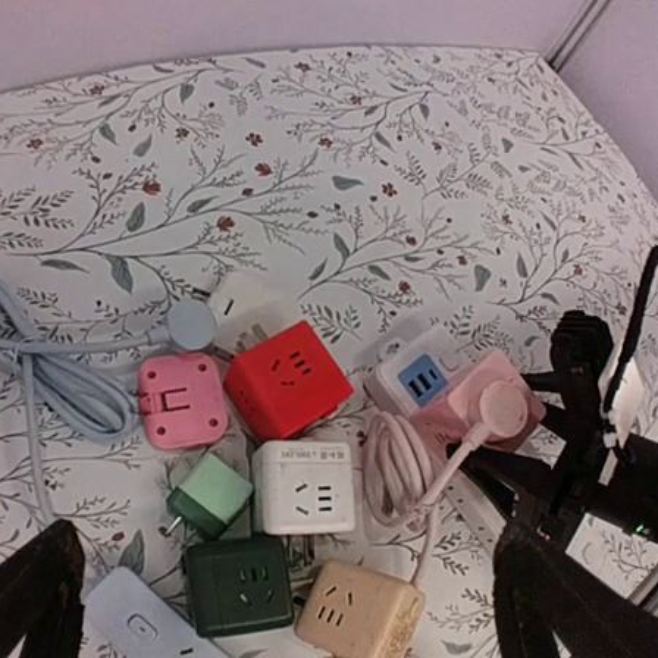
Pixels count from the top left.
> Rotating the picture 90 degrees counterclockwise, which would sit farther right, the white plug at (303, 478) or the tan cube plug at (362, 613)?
the tan cube plug
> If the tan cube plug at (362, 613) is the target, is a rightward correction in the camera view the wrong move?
no
